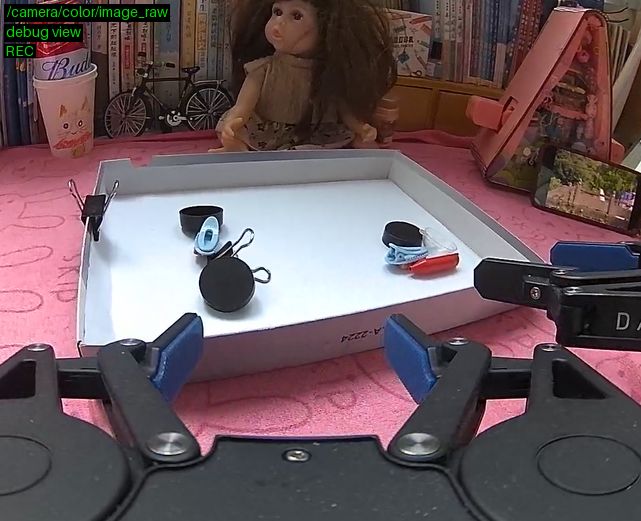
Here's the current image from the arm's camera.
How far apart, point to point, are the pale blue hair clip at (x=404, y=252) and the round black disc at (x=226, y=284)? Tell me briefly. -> Estimated: 13.1 centimeters.
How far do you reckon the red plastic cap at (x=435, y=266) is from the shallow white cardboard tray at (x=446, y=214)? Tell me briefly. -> Somewhere around 8.7 centimeters.
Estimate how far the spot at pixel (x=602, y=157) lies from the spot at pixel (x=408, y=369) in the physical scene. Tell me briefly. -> It comes to 46.0 centimeters.
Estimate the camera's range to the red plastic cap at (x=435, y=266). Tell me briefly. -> The camera is 30.3 centimeters from the red plastic cap at (x=435, y=266).
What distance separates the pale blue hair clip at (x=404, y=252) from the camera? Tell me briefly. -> Its depth is about 30.3 centimeters.
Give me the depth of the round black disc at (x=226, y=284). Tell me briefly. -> Around 24.3 centimeters.
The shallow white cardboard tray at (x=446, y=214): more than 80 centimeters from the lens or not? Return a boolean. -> False
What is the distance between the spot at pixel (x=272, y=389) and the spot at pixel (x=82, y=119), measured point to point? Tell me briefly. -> The distance is about 37.0 centimeters.
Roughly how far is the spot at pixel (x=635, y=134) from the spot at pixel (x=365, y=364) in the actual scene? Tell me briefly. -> Looks like 75.0 centimeters.
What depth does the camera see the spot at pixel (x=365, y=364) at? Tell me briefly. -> Around 22.6 centimeters.
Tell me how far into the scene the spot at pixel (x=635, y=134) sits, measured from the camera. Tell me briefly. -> About 61.2 centimeters from the camera.
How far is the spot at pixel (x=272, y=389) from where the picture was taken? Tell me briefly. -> The depth is 20.3 centimeters.
